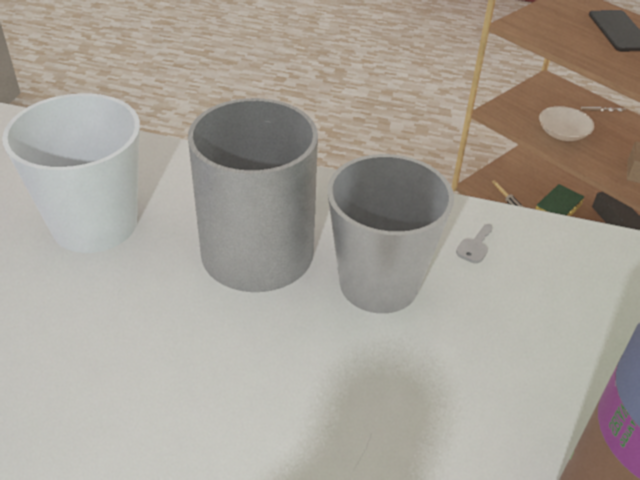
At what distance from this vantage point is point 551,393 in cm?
43.5

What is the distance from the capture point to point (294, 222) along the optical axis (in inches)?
17.99

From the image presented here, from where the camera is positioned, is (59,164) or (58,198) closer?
(58,198)

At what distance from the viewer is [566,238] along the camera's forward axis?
53.4 cm

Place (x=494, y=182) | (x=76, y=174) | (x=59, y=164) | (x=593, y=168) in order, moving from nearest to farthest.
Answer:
(x=76, y=174) → (x=59, y=164) → (x=593, y=168) → (x=494, y=182)

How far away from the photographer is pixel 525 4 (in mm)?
2431

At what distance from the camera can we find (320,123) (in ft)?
6.22

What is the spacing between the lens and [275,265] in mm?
473

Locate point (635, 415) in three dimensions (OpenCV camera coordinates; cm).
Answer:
(12.1, 6.7, 28.4)

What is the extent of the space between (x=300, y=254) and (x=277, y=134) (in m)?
0.08

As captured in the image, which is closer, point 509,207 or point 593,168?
point 509,207

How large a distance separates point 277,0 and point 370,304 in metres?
2.10

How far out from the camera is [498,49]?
2.21 m

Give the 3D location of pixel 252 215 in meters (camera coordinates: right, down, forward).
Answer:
(-0.040, -0.015, 0.440)

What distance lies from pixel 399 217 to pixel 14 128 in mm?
257

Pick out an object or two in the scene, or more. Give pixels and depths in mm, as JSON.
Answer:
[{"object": "key", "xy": [474, 246], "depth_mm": 520}, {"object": "cup", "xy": [386, 204], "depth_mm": 486}]

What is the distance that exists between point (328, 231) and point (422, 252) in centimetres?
11.2

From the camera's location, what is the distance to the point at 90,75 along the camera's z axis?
2028 millimetres
